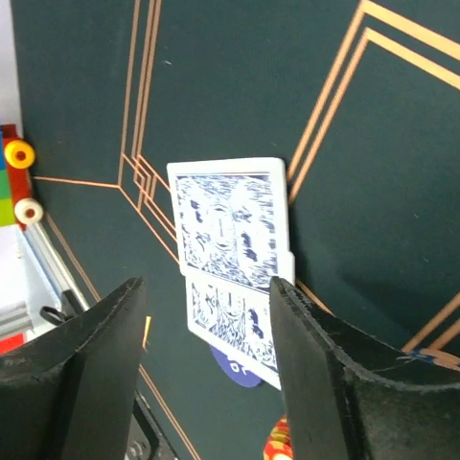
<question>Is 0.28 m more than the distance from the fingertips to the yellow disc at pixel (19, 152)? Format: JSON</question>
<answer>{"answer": false}</answer>
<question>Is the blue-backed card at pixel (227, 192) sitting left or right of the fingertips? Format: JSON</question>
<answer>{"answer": "right"}</answer>
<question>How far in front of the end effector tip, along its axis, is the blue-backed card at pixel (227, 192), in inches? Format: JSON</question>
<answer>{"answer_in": 2.4}</answer>
